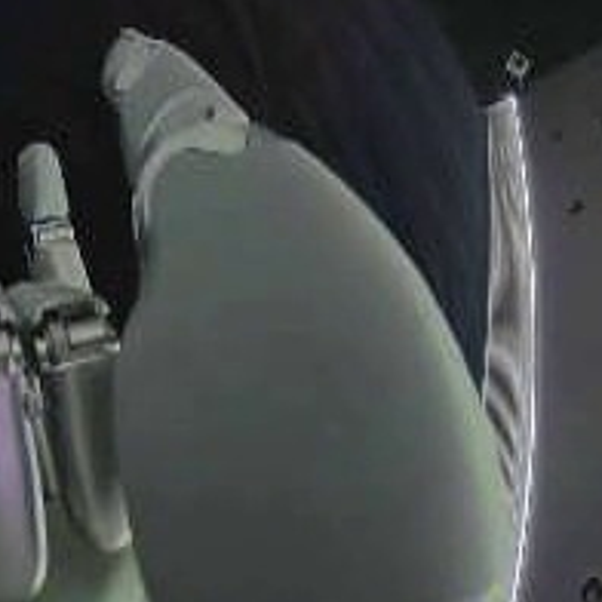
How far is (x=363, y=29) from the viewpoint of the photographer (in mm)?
1427

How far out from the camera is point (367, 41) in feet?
4.652

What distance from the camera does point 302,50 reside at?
3.483ft

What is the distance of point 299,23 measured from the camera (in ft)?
3.551

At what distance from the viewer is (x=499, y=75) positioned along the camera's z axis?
2.652m

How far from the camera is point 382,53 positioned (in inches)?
59.24

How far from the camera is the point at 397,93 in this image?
1541 mm

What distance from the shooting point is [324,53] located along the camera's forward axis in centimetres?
115.4
